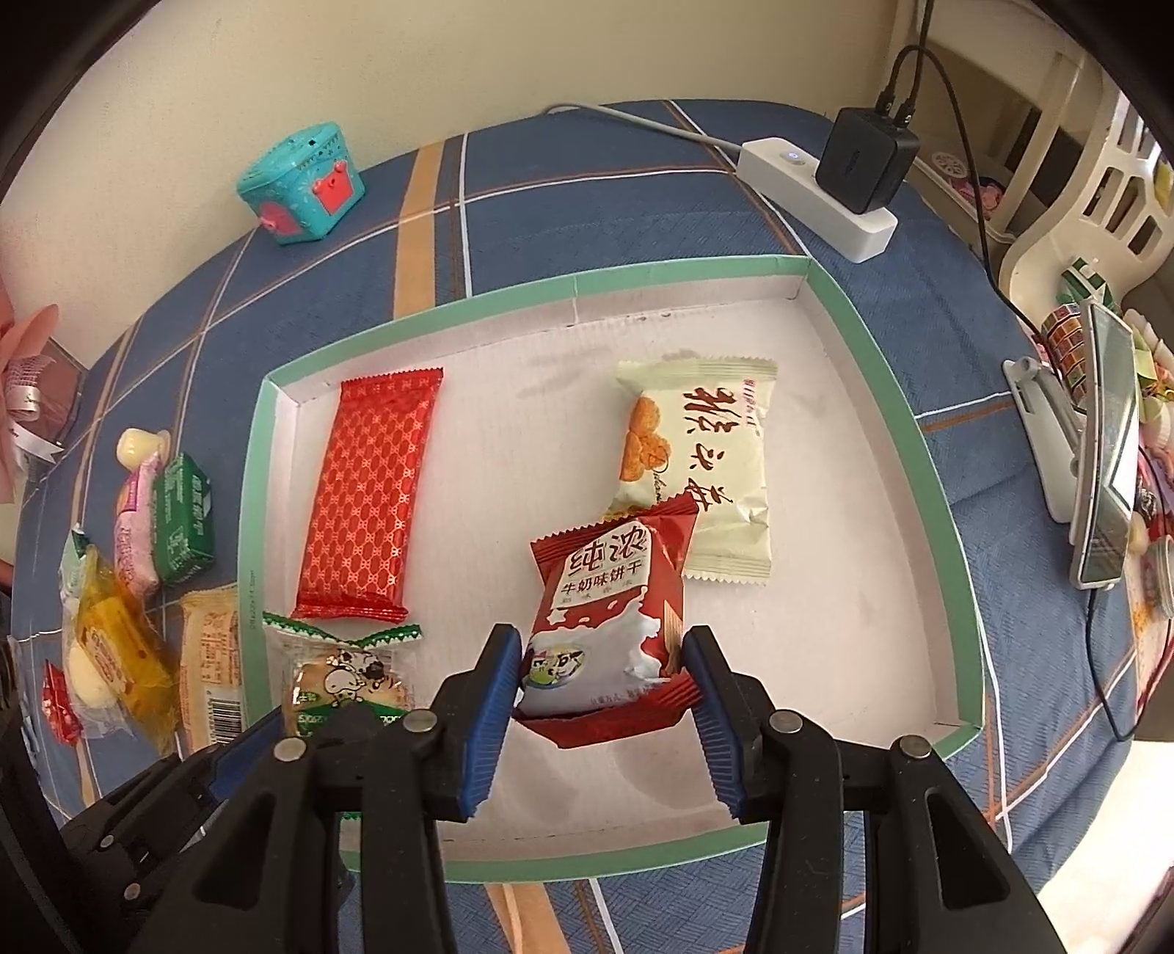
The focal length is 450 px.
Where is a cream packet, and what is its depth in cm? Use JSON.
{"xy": [705, 470], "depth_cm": 16.0}
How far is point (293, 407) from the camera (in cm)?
20.3
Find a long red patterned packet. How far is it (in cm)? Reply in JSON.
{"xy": [367, 500], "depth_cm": 17.5}
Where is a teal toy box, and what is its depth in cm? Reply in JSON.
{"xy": [302, 184], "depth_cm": 21.1}
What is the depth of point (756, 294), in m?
0.20
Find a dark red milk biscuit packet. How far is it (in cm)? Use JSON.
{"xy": [607, 617], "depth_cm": 11.5}
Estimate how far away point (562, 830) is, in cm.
14.3
